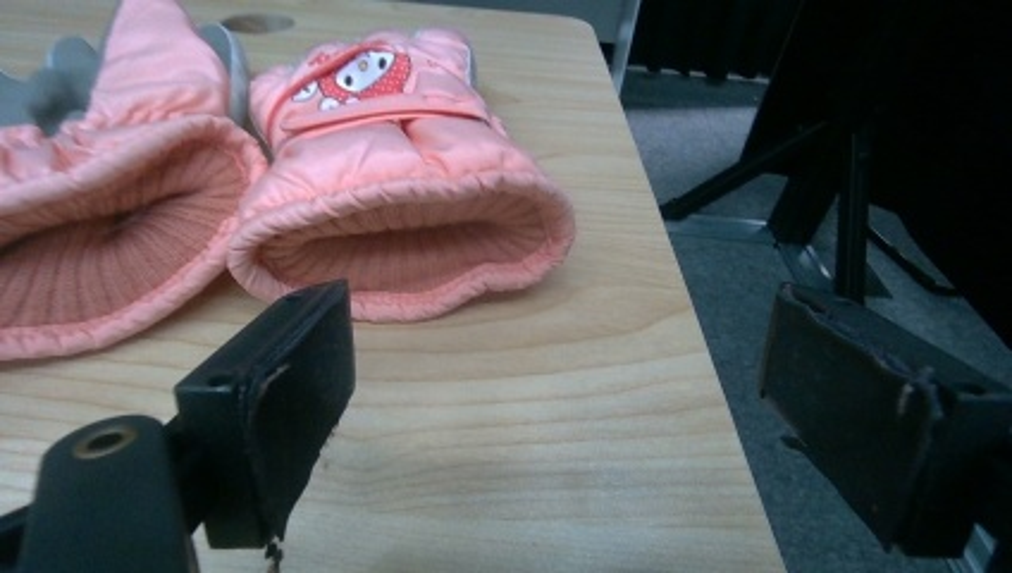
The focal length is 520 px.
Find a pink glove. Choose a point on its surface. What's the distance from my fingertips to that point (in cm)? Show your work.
Where the fingertips would meet: pixel (545, 326), depth ≈ 11.2 cm
Pink glove: pixel (402, 204), depth ≈ 13.7 cm
Ahead = object depth − fingertip depth = 13.7 − 11.2 = 2.5 cm
Right of the fingertips ≈ -3.6 cm
Down from the fingertips ≈ -3.0 cm
Total distance = √(ahead² + right² + down²) = √(2.5² + (-3.6)² + (-3.0)²) = 5.3 cm
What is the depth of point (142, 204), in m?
0.148
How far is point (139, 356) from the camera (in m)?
0.149
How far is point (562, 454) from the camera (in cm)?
13.7
